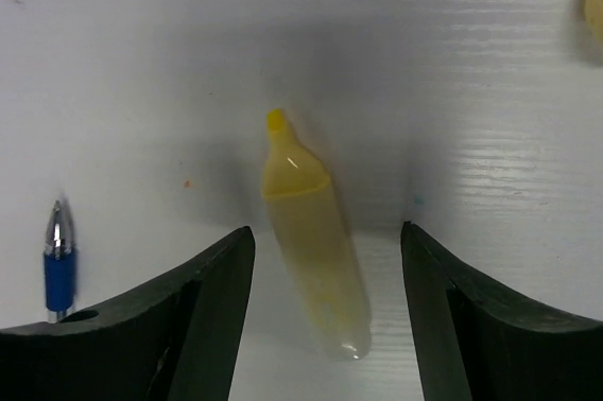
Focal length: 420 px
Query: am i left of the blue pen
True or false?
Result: false
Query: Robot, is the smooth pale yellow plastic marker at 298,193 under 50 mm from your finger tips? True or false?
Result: true
